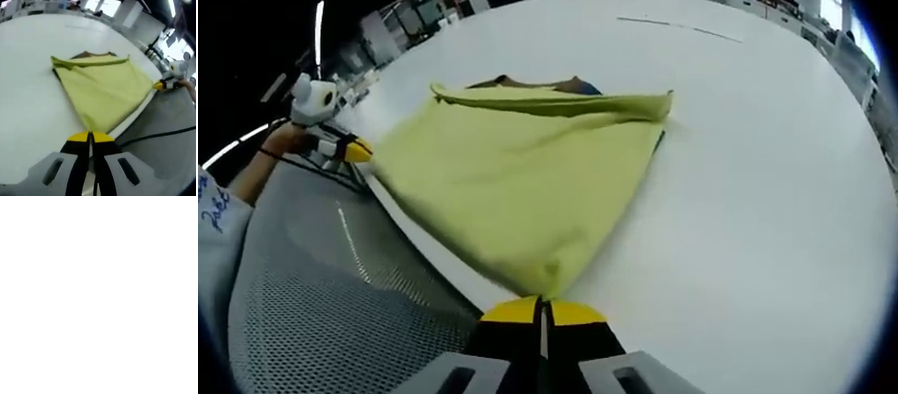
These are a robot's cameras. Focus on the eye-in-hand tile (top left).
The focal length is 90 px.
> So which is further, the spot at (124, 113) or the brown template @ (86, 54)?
the brown template @ (86, 54)
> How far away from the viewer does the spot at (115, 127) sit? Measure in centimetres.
16.1 cm
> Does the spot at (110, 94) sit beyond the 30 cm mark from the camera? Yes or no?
no
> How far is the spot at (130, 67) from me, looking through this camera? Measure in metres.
0.338 m
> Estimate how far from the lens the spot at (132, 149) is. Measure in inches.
6.0 in
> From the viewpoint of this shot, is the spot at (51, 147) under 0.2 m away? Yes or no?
yes
